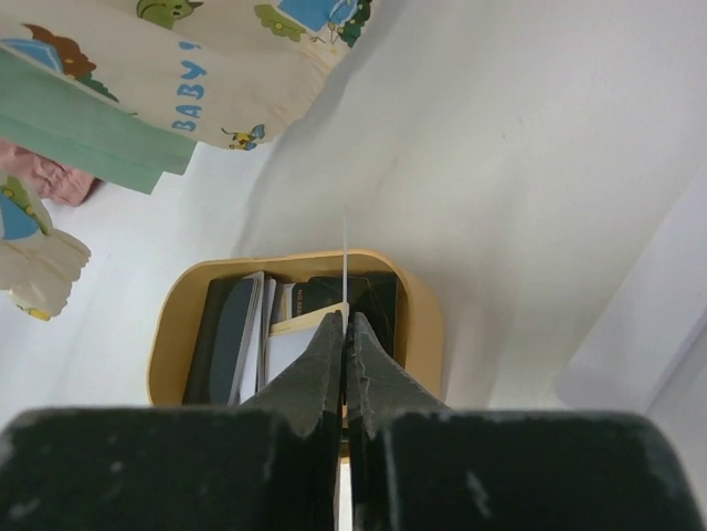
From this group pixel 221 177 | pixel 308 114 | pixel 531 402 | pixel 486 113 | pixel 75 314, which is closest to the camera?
pixel 531 402

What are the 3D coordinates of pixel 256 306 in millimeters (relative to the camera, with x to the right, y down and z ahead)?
(-58, 25, 287)

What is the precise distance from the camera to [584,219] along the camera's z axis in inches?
8.86

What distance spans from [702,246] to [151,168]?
30.7 cm

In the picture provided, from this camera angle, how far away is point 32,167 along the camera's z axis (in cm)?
49.6

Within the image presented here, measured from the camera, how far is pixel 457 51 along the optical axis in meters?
0.298

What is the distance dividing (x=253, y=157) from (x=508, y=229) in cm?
22.2

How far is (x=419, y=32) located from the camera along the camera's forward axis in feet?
1.054

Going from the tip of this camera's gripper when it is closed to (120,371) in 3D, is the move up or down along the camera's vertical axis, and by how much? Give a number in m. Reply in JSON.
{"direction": "down", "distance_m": 0.072}

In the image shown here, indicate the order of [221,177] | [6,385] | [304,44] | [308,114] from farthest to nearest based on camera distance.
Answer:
[6,385]
[221,177]
[308,114]
[304,44]

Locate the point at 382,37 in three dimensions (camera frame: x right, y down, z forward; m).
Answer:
(0.021, -0.163, 0.340)

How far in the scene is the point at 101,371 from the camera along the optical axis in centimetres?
41.7

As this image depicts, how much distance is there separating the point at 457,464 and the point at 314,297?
239mm

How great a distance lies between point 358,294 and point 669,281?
0.453 ft

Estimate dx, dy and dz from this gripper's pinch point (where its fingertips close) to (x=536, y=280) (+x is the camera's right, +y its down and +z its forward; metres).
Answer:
(0.090, -0.010, 0.080)

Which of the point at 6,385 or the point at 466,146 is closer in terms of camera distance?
the point at 466,146

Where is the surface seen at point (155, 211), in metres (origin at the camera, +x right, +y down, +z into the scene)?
(-0.185, -0.050, 0.443)

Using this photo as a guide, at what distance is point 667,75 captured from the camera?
8.80 inches

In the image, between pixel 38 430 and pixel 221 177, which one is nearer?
pixel 38 430

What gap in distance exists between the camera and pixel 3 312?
571mm

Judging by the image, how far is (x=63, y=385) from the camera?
44.4 cm

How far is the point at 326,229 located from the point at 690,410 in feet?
0.701

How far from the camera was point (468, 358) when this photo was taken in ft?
0.774

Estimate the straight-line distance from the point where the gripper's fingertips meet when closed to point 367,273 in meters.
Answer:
0.107

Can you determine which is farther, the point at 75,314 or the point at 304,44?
the point at 75,314

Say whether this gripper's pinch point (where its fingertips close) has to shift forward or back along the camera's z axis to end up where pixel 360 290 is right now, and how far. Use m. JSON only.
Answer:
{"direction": "forward", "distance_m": 0.103}

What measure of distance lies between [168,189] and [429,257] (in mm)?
284
